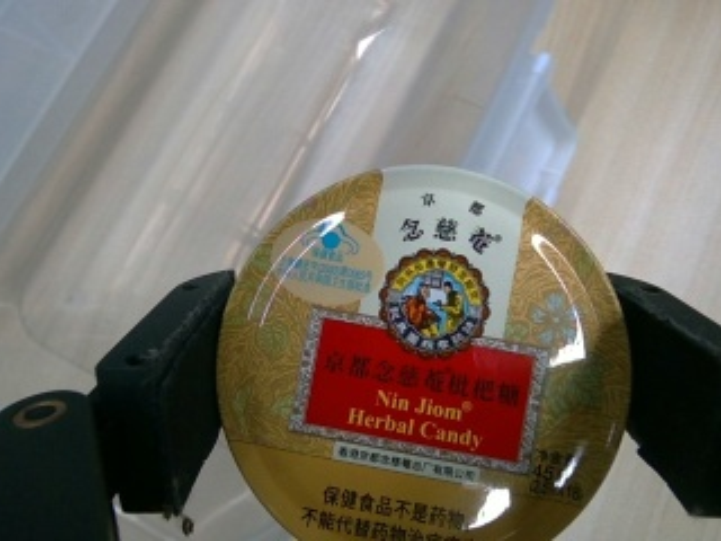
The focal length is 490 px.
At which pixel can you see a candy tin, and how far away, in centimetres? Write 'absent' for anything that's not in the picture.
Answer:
(422,359), 7.7 cm
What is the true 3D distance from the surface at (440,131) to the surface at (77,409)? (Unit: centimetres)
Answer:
Somewhere around 22.9 cm.
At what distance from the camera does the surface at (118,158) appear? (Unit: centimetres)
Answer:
It's 26.4 cm away.
